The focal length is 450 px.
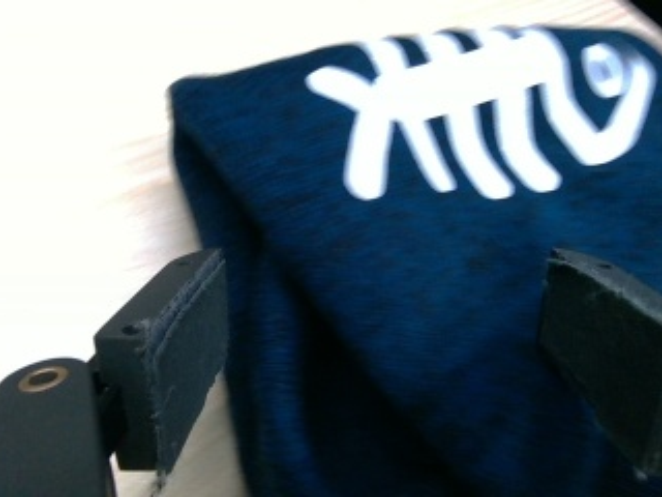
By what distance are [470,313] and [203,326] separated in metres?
0.054

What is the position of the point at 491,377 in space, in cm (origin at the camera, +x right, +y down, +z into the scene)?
(3.3, 2.7, 9.1)

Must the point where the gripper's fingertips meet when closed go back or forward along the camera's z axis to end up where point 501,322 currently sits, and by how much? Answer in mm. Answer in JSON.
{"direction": "back", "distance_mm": 18}

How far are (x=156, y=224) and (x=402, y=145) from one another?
3.07 inches

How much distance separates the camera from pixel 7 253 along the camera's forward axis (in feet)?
0.408

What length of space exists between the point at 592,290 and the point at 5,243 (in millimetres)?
145

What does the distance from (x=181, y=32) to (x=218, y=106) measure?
0.334 feet

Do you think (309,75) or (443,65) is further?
(443,65)

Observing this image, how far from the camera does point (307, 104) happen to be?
10.8cm

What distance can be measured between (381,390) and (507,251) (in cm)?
4.6

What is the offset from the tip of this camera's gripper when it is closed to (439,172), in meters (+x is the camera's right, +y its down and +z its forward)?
(0.015, -0.027, 0.002)

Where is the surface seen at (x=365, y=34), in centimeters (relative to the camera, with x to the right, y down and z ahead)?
(1.7, -10.3, 21.5)

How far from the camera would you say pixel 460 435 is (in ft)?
0.287

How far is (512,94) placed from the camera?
0.442ft

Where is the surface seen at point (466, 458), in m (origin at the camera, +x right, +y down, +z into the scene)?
(0.027, 0.041, 0.087)

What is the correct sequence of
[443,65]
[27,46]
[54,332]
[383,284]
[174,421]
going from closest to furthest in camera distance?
[174,421], [383,284], [54,332], [443,65], [27,46]

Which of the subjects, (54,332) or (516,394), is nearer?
(516,394)

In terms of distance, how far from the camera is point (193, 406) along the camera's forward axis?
0.081 metres

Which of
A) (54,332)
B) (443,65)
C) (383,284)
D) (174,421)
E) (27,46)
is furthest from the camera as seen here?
(27,46)

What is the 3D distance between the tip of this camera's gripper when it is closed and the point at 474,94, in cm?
6.2

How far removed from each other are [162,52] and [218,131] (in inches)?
3.87

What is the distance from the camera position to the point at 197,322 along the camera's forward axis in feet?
0.265

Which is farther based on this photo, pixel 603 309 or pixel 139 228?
pixel 139 228

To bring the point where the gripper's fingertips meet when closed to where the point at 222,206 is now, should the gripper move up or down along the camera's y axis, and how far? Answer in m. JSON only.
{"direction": "up", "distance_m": 0.018}

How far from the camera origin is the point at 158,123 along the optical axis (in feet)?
0.521

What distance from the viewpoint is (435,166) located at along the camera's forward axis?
0.391 ft

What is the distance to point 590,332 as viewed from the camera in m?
0.080
